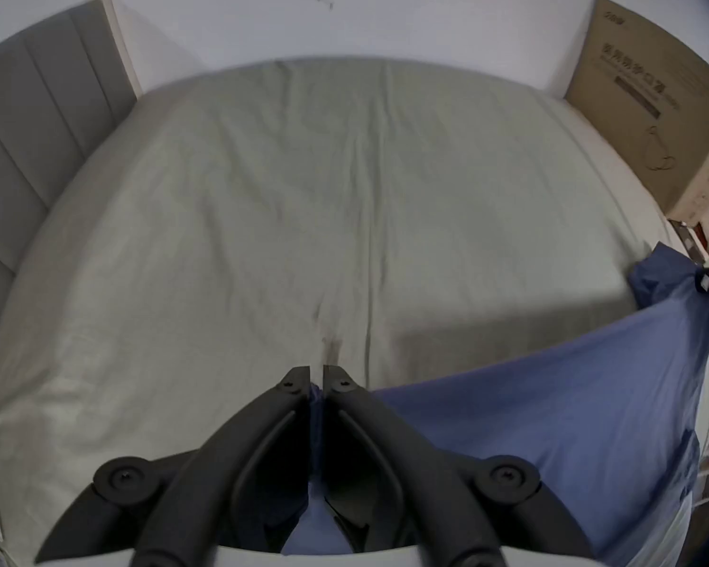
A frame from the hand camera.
depth of point 200,169: 11.8 in
depth of point 106,131: 14.9 in
depth of point 453,118: 16.0 in
